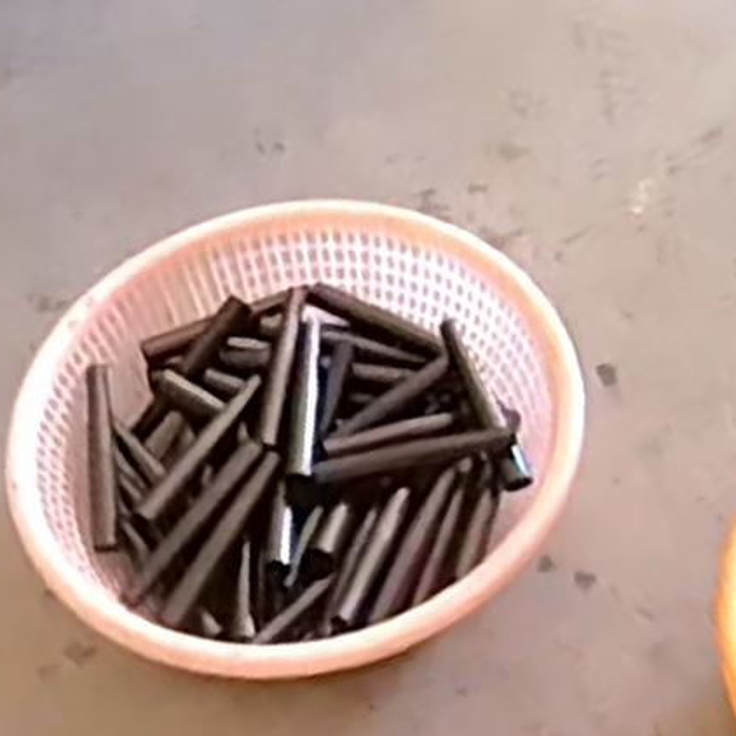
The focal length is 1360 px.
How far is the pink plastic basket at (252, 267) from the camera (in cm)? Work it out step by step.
Edge pixels: (7, 438), (584, 438)
Physical size ≈ 44.2 cm
Size in pixels = 584 - 7 = 577 px
Depth = focal length × physical size / size in pixels = 1360 × 44.2 / 577 = 104.2 cm
